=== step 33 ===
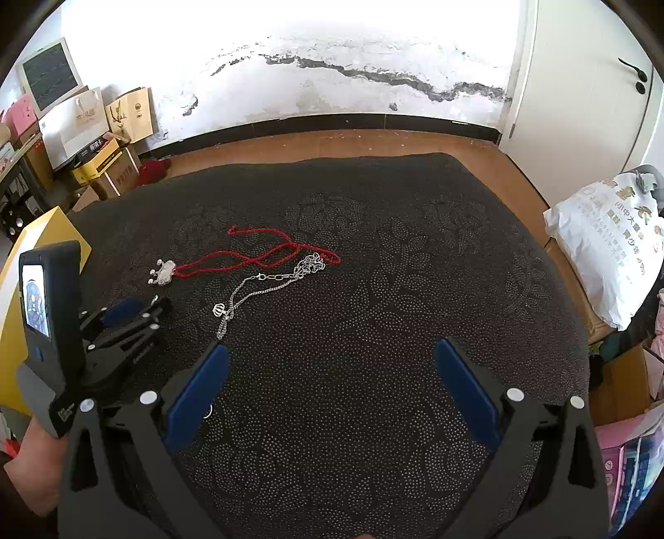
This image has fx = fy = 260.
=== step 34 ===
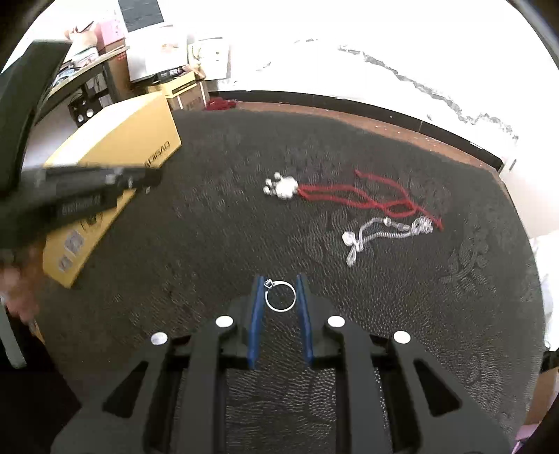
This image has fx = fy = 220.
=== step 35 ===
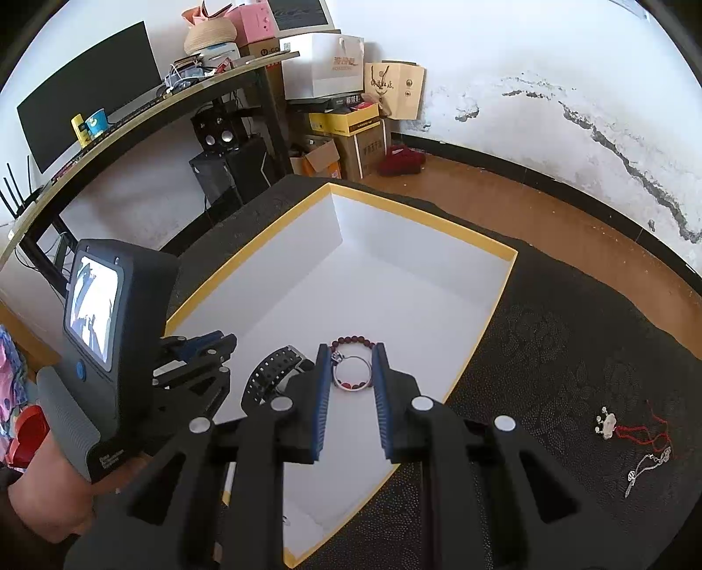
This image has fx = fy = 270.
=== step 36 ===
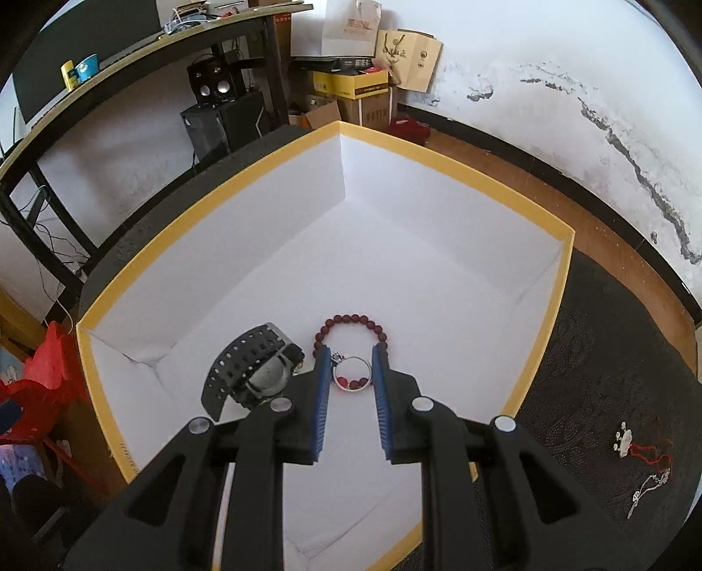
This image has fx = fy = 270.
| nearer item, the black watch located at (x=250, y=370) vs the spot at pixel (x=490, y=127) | black watch located at (x=250, y=370) |
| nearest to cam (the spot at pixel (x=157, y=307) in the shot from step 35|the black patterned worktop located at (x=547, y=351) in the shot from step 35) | spot at pixel (x=157, y=307) in the shot from step 35 |
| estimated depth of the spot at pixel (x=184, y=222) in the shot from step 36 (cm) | 17 |
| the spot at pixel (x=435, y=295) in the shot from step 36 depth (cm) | 24 |
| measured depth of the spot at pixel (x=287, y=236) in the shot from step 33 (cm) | 27 |
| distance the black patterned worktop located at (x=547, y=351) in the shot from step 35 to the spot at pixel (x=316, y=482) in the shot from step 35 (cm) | 30 |
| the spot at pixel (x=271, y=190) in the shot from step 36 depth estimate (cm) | 23 |
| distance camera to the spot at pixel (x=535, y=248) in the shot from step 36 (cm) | 18 |
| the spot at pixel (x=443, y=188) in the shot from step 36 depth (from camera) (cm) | 21 |
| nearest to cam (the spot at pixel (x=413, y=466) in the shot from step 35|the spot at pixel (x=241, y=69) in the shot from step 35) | spot at pixel (x=413, y=466) in the shot from step 35 |
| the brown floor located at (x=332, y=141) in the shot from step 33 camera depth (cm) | 128 |
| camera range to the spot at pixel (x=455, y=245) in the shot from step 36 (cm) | 25 |
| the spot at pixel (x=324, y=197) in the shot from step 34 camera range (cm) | 24 |
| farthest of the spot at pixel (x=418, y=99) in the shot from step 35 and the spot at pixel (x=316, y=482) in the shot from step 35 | spot at pixel (x=418, y=99) in the shot from step 35 |
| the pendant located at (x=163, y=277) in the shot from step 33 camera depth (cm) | 24 |
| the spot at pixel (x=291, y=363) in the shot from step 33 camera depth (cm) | 19 |
